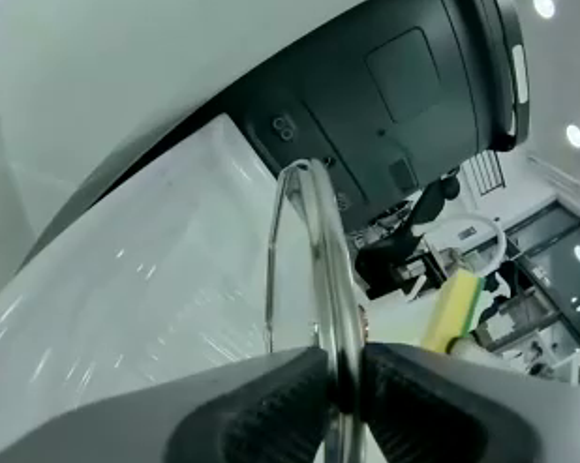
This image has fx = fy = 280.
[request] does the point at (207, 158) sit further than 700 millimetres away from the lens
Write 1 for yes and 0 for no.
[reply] 0
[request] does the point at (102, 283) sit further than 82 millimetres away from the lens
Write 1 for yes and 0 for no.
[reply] 1
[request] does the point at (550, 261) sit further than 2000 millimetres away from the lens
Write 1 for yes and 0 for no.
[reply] 1
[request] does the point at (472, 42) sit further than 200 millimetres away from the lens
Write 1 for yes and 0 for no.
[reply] 1
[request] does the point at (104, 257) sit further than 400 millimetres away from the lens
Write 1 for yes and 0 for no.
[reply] 0
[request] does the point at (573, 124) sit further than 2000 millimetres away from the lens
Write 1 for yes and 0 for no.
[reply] 1
